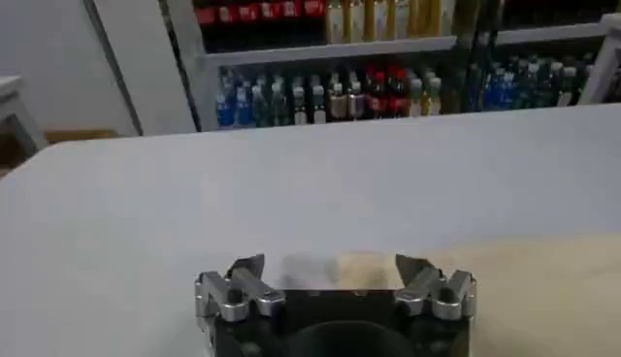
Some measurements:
Q: Need depth of the spot at column 564, row 26 from the camera. Use cm.
A: Approximately 101 cm.
Q: Need depth of the spot at column 282, row 92 from the camera. Use cm.
A: Approximately 118 cm.
Q: Need depth of the spot at column 57, row 79 from the camera. Use cm.
A: Approximately 176 cm.
Q: Need depth of the spot at column 486, row 144 from the camera. Use cm.
A: Approximately 37 cm.
Q: Need depth of the spot at column 497, row 108 from the camera. Use cm.
A: Approximately 119 cm.
Q: Need depth of the spot at column 506, row 49 from the camera. Use cm.
A: Approximately 125 cm.
Q: So how far away from us is the spot at column 255, row 68 in this picture? Use cm.
A: Approximately 130 cm.
